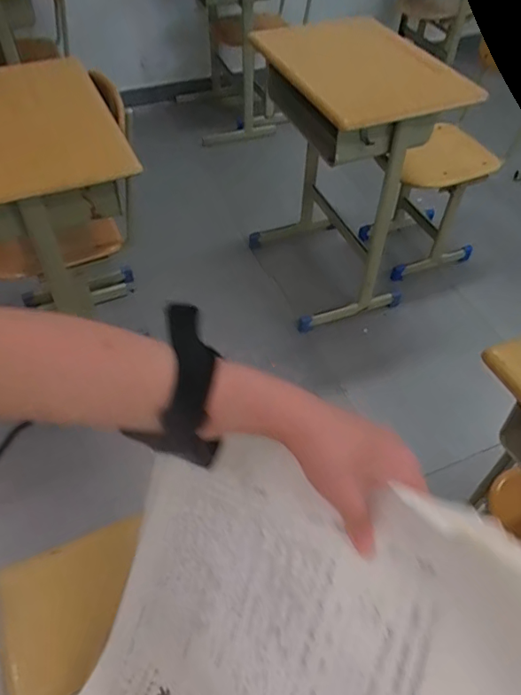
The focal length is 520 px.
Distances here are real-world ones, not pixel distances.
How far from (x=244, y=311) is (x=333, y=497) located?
1929mm

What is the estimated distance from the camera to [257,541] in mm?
399

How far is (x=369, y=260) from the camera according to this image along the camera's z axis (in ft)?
5.49

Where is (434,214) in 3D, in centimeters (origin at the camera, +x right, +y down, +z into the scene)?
(73.3, -56.2, 221.0)

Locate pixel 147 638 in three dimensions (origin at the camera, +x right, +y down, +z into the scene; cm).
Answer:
(-9.4, 24.1, 43.4)

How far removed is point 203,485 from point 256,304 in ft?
6.03

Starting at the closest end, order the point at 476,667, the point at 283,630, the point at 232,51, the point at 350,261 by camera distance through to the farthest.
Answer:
the point at 476,667 < the point at 283,630 < the point at 350,261 < the point at 232,51

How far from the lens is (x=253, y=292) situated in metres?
2.22

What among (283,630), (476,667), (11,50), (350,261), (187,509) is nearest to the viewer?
(476,667)

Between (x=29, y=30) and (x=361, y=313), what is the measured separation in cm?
172.5

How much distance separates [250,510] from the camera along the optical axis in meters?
0.41

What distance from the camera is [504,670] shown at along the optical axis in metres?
0.32

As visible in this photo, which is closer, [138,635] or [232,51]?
[138,635]

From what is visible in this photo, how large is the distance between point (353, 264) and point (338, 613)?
203.2 centimetres

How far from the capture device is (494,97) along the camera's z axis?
196.0cm

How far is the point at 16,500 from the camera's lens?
53.47 inches

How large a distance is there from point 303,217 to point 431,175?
1.790ft

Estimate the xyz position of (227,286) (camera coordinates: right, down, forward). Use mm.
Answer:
(-136, -249, 2151)

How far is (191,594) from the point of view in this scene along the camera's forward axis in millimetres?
421

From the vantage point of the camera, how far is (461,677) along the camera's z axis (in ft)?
1.08

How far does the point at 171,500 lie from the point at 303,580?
0.13 metres

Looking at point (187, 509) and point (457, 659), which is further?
point (187, 509)
